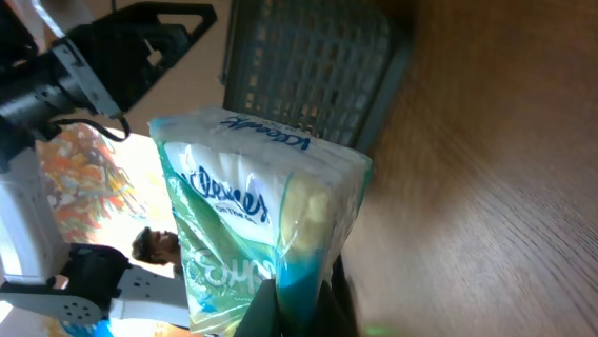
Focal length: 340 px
How far away does pixel (22, 295) sit from the point where this was shot? Tell me briefly.

The camera is 0.417 m from pixel (22, 295).

Which sits further from the lens, pixel (559, 167) or pixel (292, 294)? Tell me briefly.

Farther: pixel (559, 167)

am i right that pixel (472, 82) is further from camera than pixel (414, 26)
(yes/no)

no

What's the 3D distance pixel (414, 26) to pixel (292, 294)? Tell me briefly.

They're about 0.581 m apart.

dist pixel (472, 82) to pixel (22, 295)? Tell me briefly.

The distance is about 0.596 m.

Along the viewing direction, how far away is pixel (119, 182)? Tell me briefly.

About 2.494 m from the camera.

Please report the distance between the lens and pixel (13, 211). Tell me briefly.

Roughly 0.368 m.

